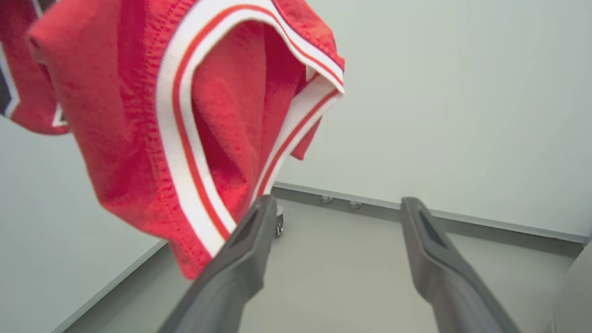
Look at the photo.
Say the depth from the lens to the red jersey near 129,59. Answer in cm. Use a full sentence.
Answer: From where the picture was taken, the red jersey near 129,59 is about 12.1 cm away.
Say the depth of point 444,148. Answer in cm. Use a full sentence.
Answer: From where the picture was taken, point 444,148 is about 68.8 cm away.
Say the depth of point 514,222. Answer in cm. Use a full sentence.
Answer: From where the picture was taken, point 514,222 is about 67.5 cm away.
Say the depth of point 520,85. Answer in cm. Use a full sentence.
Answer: From where the picture was taken, point 520,85 is about 56.8 cm away.
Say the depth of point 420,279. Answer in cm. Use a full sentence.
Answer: From where the picture was taken, point 420,279 is about 8.2 cm away.
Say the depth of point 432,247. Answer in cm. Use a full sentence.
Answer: From where the picture was taken, point 432,247 is about 8.0 cm away.
